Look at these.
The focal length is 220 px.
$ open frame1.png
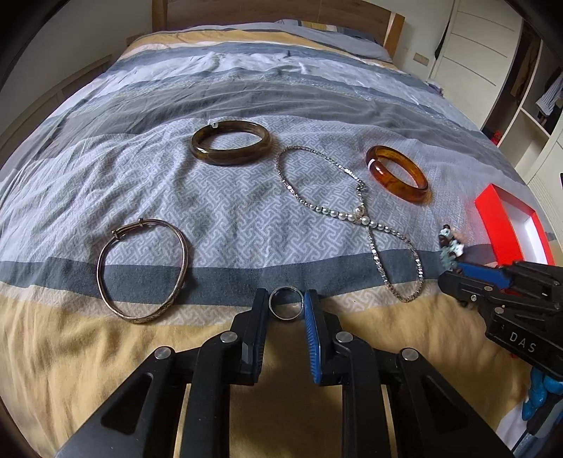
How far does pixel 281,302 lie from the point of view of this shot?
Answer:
~11.3 centimetres
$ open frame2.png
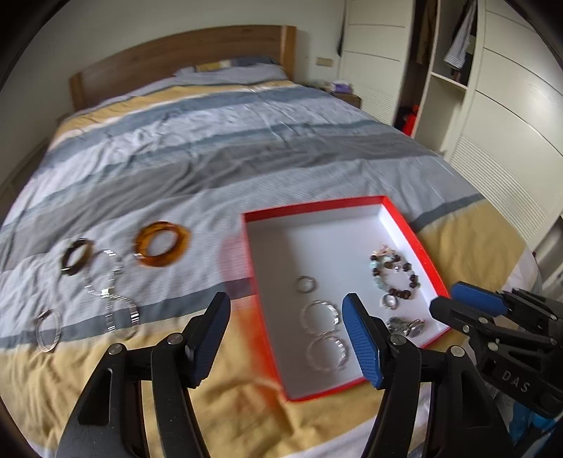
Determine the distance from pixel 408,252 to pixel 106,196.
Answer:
~54.0 centimetres
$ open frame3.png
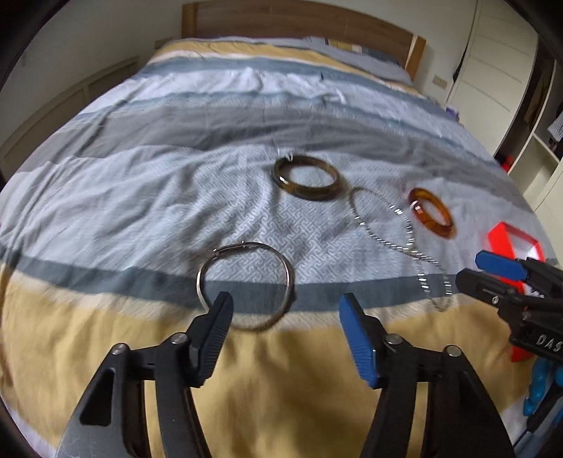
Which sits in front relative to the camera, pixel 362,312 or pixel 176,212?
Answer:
pixel 362,312
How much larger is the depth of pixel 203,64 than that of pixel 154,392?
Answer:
~54.6 centimetres
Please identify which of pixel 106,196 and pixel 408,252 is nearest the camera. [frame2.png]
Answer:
pixel 408,252
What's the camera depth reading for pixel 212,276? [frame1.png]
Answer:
~11.5 centimetres
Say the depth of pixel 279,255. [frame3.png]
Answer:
~16.7 centimetres
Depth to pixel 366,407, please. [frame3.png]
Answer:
~10.2 centimetres
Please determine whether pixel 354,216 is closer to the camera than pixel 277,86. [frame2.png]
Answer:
yes
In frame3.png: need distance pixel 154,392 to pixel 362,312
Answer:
~13.3 centimetres
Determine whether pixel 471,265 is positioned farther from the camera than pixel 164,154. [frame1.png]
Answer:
no
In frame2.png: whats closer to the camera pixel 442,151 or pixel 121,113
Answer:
pixel 121,113
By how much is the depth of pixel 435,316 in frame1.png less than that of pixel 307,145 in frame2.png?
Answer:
34.6 centimetres
